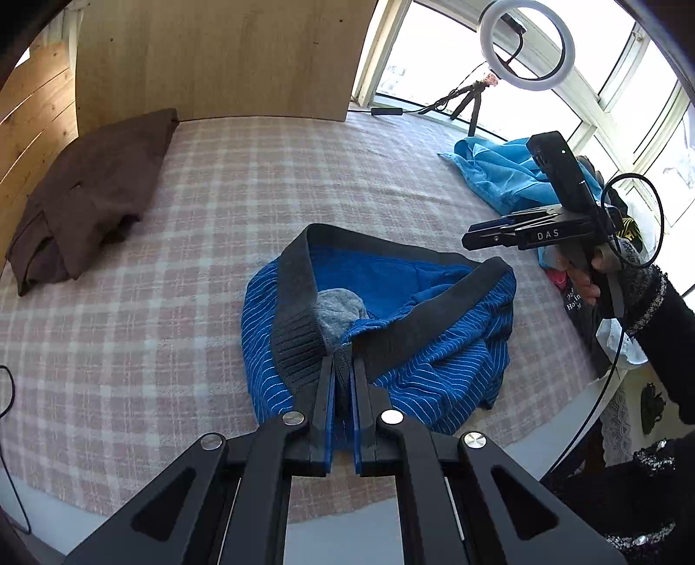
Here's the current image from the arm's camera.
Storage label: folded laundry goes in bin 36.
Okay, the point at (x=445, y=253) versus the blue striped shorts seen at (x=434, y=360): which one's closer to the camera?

blue striped shorts seen at (x=434, y=360)

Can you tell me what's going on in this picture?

A gripper reaches toward a striped garment on a plaid-covered table by some windows, while a person's hand holds another black device on the right.

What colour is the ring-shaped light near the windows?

The ring-shaped light is white.

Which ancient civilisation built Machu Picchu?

Machu Picchu was built by the Inca.

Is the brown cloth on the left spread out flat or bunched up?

It is loosely folded and bunched up.

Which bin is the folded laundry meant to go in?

Bin 36.

